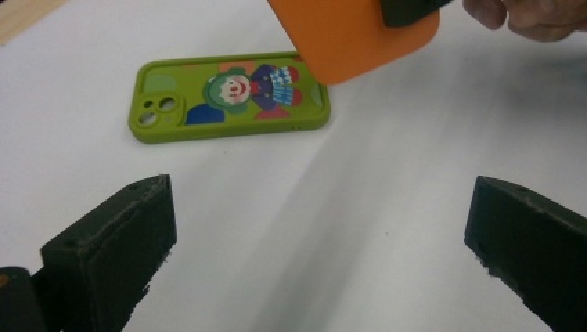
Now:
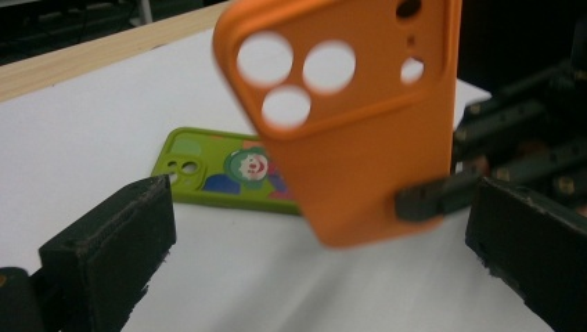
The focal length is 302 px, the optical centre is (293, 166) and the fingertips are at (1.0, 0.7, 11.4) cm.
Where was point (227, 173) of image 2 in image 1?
[208, 102]
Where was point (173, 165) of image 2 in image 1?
[150, 105]
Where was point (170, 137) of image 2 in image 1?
[141, 75]
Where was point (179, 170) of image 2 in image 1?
[157, 109]
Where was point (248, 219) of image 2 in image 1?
[240, 145]
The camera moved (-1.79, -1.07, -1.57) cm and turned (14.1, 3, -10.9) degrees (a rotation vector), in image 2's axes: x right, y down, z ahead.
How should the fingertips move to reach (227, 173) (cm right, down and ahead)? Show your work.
Match in image 1: (208, 102)
Lens distortion: small
Corrected for the turn = (208, 102) rotated by (-14.1, -3, 10.9) degrees = (200, 160)
Disparity in x = 200 - 227 = -27 px
Pixels from centre = 200 - 293 = -93 px
Depth = (focal length · move right - pixels from centre · move ahead) / disparity = (302 · (-1.79) - (-93) · (-1.57)) / (-27) = (-540.58 - 146.01) / (-27) = -686.59 / (-27) = 25.4 cm
Right of the camera = (x - centre x) · depth / focal length = (227 - 293) · 25.4 / 302 = -5.6 cm
Down from the camera = (y - centre y) · depth / focal length = (173 - 166) · 25.4 / 302 = 0.6 cm
From the fingertips = (right, down, depth) - fingertips = (-5.6, 0.6, 25.4) - (1.0, 0.7, 11.4) = (-6.6, -0.1, 14.0) cm
If I closed now, would that point be between the fingertips? no
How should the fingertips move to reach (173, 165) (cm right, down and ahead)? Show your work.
Match in image 1: (150, 105)
Lens distortion: small
Corrected for the turn = (150, 105) rotated by (-14.1, -3, 10.9) degrees = (142, 152)
Disparity in x = 142 - 173 = -31 px
Pixels from centre = 142 - 293 = -151 px
Depth = (focal length · move right - pixels from centre · move ahead) / disparity = (302 · (-1.79) - (-151) · (-1.57)) / (-31) = (-540.58 - 237.07) / (-31) = -777.65 / (-31) = 25.1 cm
Right of the camera = (x - centre x) · depth / focal length = (173 - 293) · 25.1 / 302 = -10.0 cm
Down from the camera = (y - centre y) · depth / focal length = (165 - 166) · 25.1 / 302 = -0.1 cm
From the fingertips = (right, down, depth) - fingertips = (-10.0, -0.1, 25.1) - (1.0, 0.7, 11.4) = (-11.0, -0.8, 13.7) cm
If I closed now, would that point be between the fingertips? no
